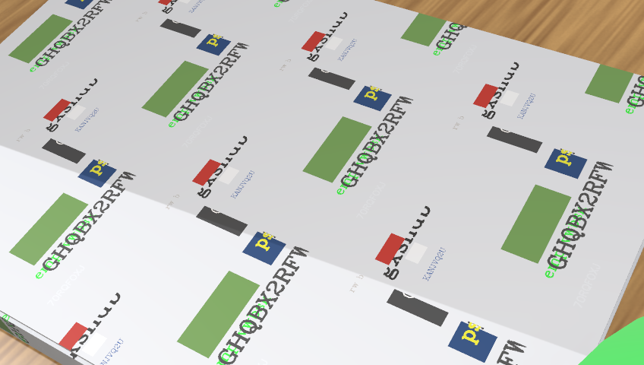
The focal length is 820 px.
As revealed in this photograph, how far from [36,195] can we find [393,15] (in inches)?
4.47

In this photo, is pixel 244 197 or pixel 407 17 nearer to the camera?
pixel 244 197

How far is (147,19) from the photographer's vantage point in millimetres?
259

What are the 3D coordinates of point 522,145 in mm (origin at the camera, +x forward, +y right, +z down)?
(208, 51, -9)

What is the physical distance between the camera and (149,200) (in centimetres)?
21.3

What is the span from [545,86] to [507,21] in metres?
0.045

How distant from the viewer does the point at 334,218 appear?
202 mm

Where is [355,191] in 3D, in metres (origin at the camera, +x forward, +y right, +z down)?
(0.206, 0.008, 0.002)

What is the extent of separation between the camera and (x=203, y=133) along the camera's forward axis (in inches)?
8.86

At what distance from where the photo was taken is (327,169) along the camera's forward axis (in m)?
0.212

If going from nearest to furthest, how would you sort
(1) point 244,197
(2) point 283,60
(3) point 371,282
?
(3) point 371,282, (1) point 244,197, (2) point 283,60

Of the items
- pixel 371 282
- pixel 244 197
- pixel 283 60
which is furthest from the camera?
pixel 283 60

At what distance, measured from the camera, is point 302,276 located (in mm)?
193

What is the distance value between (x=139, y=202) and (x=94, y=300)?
0.096 ft

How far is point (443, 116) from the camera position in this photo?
0.218 metres

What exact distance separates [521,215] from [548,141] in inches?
0.96

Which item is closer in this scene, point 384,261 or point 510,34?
point 384,261

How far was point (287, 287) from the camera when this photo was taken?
0.627 feet

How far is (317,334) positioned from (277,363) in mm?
11

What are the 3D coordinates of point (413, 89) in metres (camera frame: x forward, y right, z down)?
(0.225, 0.025, -0.025)

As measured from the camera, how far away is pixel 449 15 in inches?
10.32

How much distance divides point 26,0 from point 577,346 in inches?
8.85
